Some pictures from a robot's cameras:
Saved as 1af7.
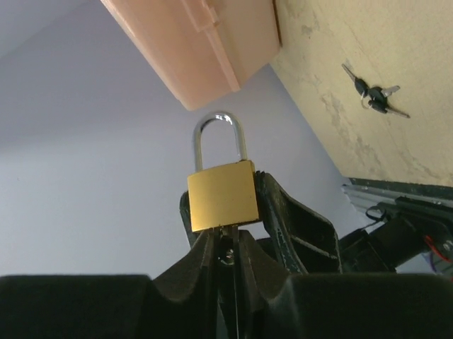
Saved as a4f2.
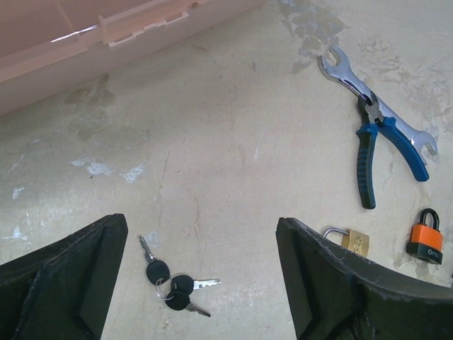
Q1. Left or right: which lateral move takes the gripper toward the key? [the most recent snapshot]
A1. Left.

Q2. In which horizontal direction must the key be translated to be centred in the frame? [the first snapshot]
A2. Left.

